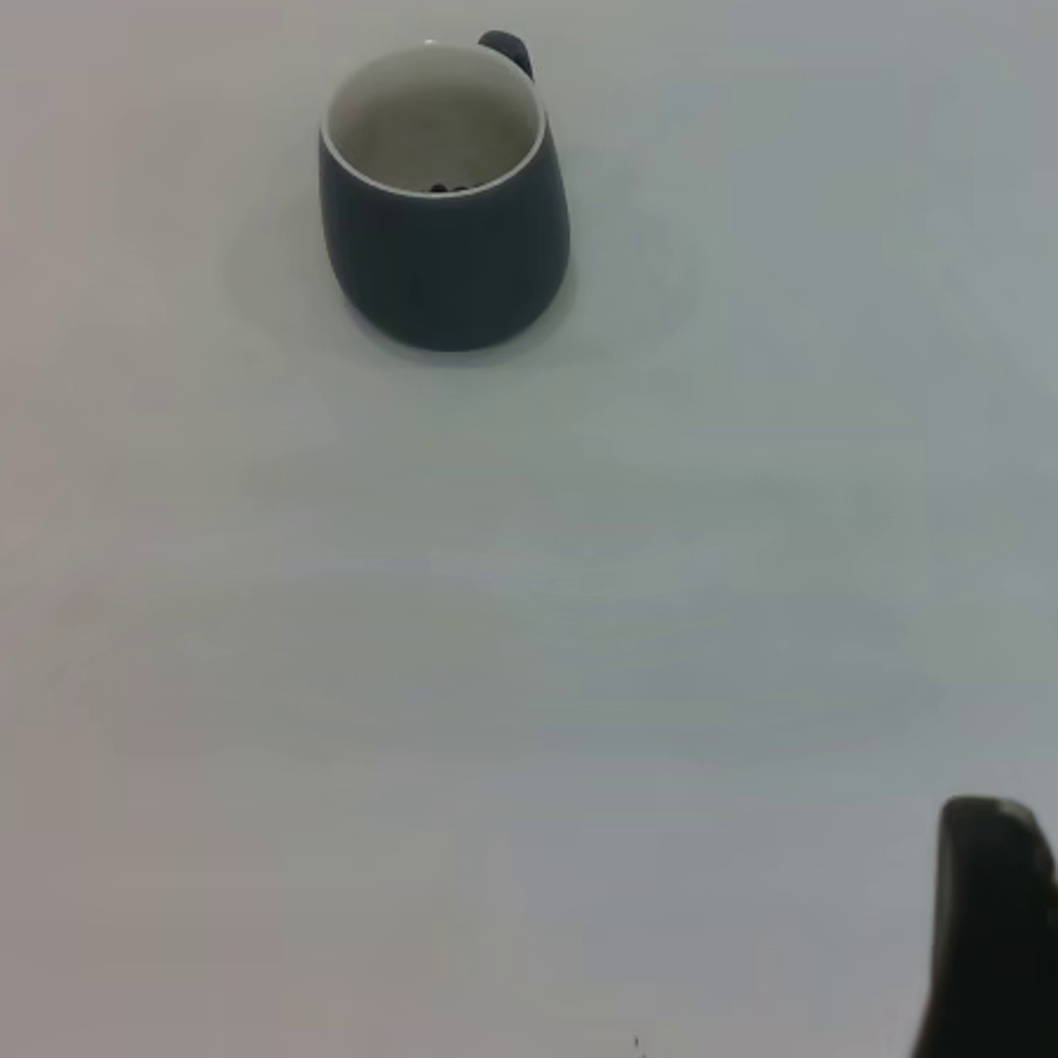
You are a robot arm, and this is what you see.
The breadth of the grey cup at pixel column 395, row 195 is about 9 centimeters.
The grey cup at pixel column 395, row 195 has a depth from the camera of 49 centimeters.
